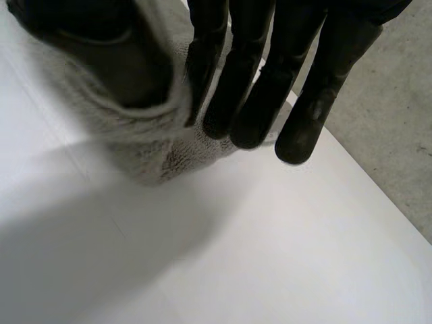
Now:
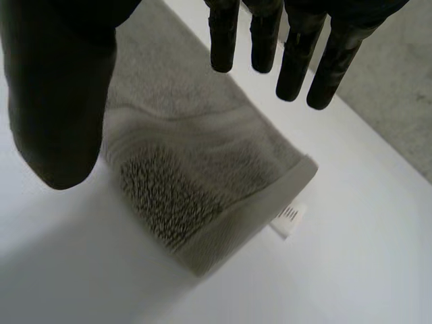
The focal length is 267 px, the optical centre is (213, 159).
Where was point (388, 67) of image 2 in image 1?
[389, 114]
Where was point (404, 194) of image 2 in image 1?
[400, 253]
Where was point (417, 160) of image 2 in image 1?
[413, 212]
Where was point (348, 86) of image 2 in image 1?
[346, 127]
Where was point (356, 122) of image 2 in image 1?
[352, 168]
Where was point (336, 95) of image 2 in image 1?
[332, 136]
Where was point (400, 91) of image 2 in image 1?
[400, 140]
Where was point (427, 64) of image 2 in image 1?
[430, 115]
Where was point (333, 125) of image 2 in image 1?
[329, 172]
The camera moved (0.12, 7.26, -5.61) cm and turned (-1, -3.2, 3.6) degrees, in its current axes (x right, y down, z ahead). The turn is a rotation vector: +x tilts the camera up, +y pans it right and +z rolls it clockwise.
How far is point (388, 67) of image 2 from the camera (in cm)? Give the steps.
In image 1: (389, 114)
Lens distortion: small
Without the rotation = (389, 114) rotated by (1, 3.2, -3.6) degrees = (408, 95)
Parallax in y = 95 - 67 = 28 px
Pixels from centre = 95 - 159 = -64 px
Depth = (focal length * move down - pixels from centre * move ahead) / parallax = (267 * 7.26 - (-64) * (-5.61)) / 28 = (1938.42 - 359.04) / 28 = 1579.38 / 28 = 56.4 cm
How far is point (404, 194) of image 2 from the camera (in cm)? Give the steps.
In image 1: (400, 253)
Lens distortion: small
Without the rotation = (400, 253) rotated by (1, 3.2, -3.6) degrees = (428, 239)
Parallax in y = 239 - 194 = 45 px
Pixels from centre = 239 - 159 = 80 px
Depth = (focal length * move down - pixels from centre * move ahead) / parallax = (267 * 7.26 - 80 * (-5.61)) / 45 = (1938.42 - (-448.8)) / 45 = 2387.22 / 45 = 53.0 cm
